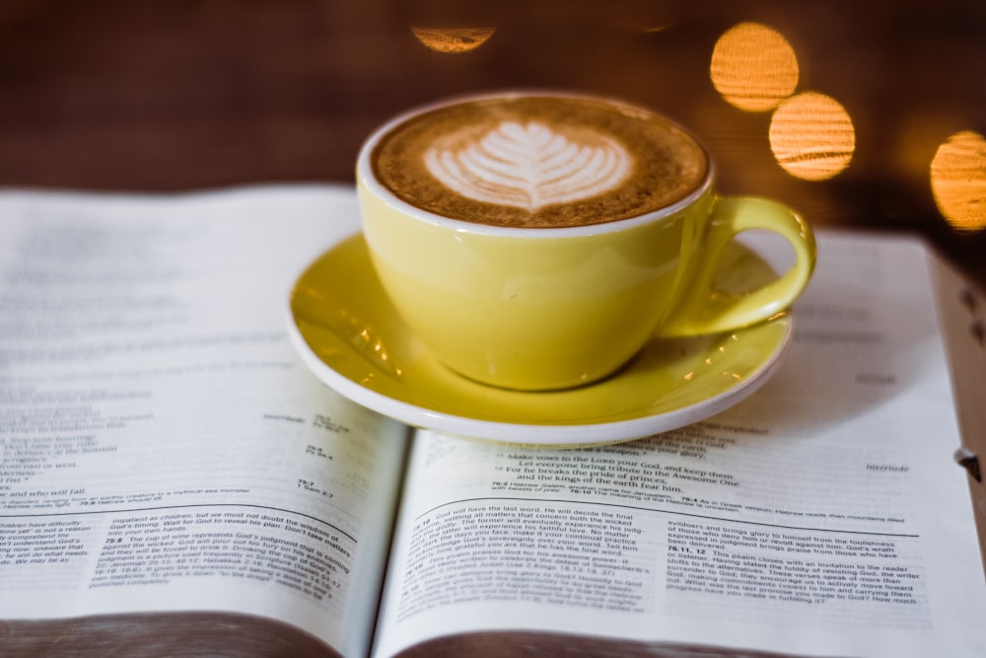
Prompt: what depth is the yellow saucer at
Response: approx. 14.5 inches

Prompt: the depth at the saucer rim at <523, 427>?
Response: approx. 13.1 inches

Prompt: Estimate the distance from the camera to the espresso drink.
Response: approx. 15.1 inches

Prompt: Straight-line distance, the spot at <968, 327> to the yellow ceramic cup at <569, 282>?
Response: approx. 6.3 inches

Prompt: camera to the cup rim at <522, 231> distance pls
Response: approx. 13.5 inches

